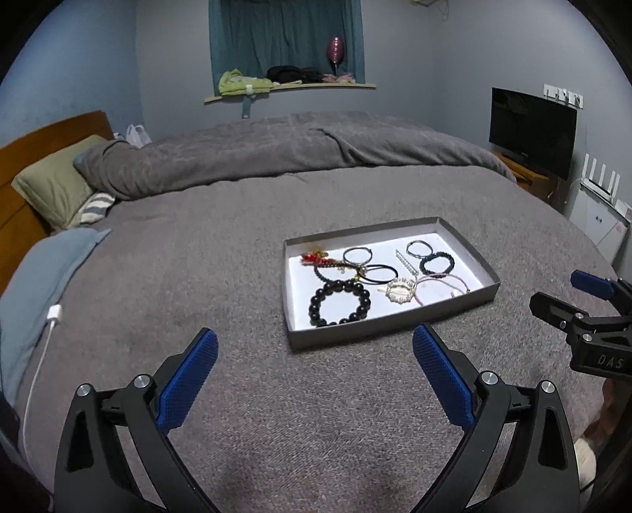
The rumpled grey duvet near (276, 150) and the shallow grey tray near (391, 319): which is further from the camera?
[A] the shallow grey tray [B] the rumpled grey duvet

B

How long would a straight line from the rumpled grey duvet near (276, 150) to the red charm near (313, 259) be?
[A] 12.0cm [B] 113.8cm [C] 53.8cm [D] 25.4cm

C

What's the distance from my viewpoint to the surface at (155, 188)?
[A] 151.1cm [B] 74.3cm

B

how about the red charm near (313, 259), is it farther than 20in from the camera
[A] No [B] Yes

A

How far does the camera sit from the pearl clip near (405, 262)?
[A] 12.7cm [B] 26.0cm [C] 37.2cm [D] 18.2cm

C

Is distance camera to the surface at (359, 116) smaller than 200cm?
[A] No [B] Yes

B

